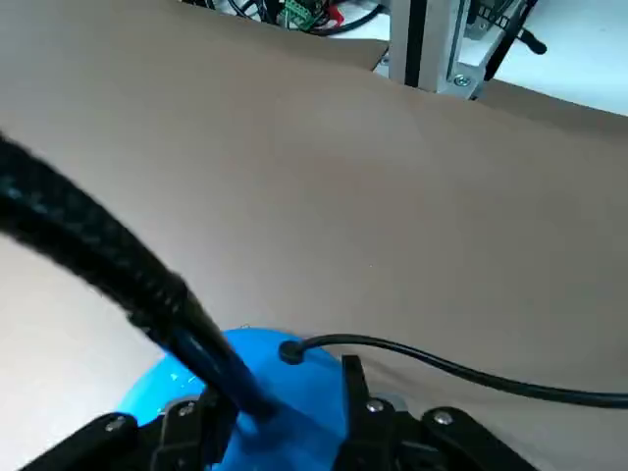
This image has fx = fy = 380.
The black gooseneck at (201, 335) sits 7.6cm from the camera.
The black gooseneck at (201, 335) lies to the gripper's left.
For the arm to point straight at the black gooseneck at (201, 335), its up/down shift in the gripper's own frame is 4.4cm up.
